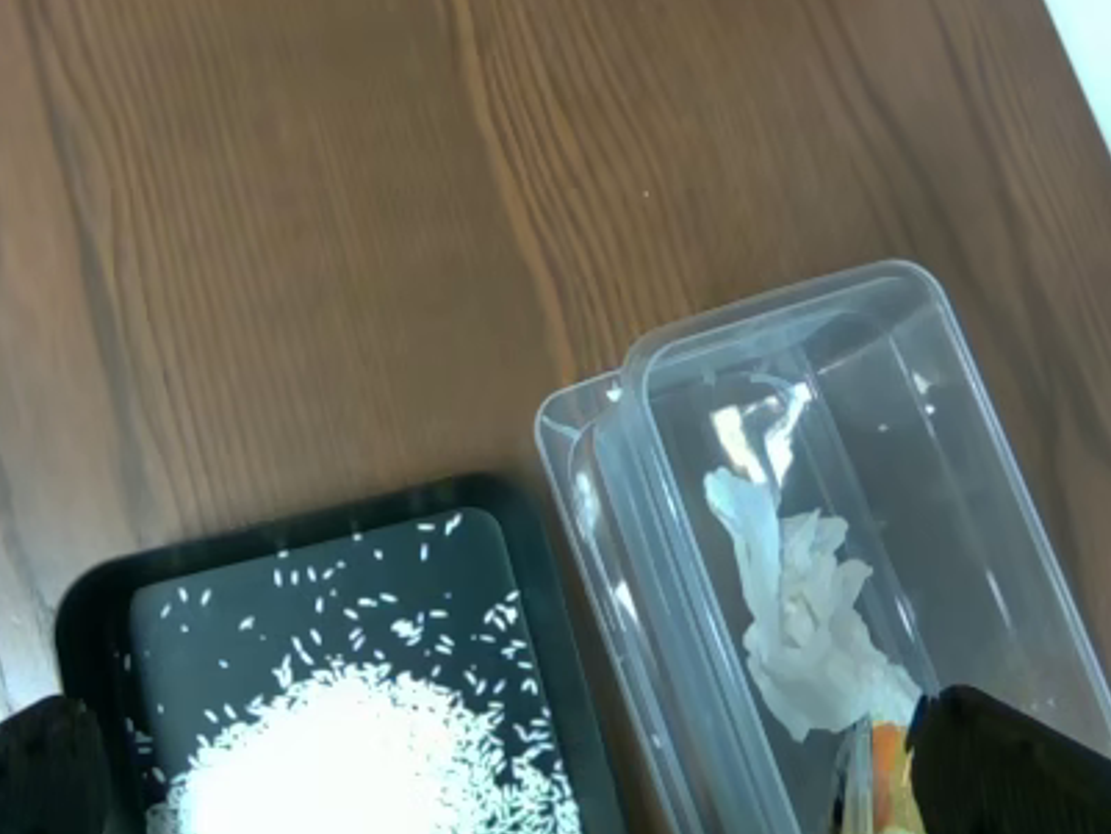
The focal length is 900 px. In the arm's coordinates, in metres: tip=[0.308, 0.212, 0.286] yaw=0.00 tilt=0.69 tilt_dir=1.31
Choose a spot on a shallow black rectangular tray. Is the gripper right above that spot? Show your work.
Shallow black rectangular tray: at (92, 633)
Spot straight below the gripper: (350, 646)
Offset right in the picture ≈ -0.103 m
Offset up in the picture ≈ 0.005 m
Picture right, in the arm's axes = (cos(yaw), sin(yaw)) = (cos(0.00), sin(0.00)) = (1.000, 0.000)
Picture up, in the arm's axes = (-sin(yaw), cos(yaw)) = (0.000, 1.000)
Move = offset right × picture right + offset up × picture up = -0.103 × (1.000, 0.000) + 0.005 × (0.000, 1.000) = (-0.103, 0.005) m
New position = tip + move = (0.308, 0.212) + (-0.103, 0.005) = (0.205, 0.217) m
Length of the move = √((-0.103)² + 0.005²) = 0.103 m
Lined up (within 0.02 m)? 0.103 ≥ 0.02, so no
